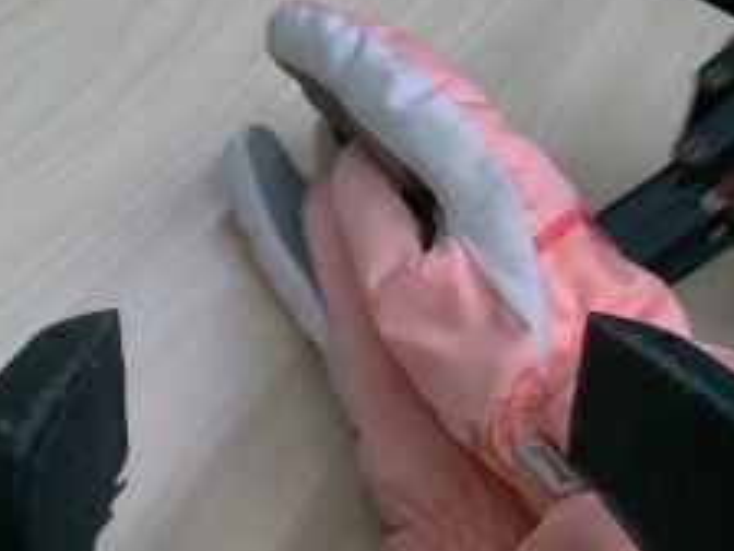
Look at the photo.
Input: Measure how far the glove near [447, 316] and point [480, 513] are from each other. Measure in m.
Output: Roughly 0.053 m in a straight line.
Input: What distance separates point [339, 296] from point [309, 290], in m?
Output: I'd say 0.015 m.
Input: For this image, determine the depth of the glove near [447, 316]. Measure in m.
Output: Depth: 0.179 m.
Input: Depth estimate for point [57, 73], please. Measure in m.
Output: Depth: 0.269 m.
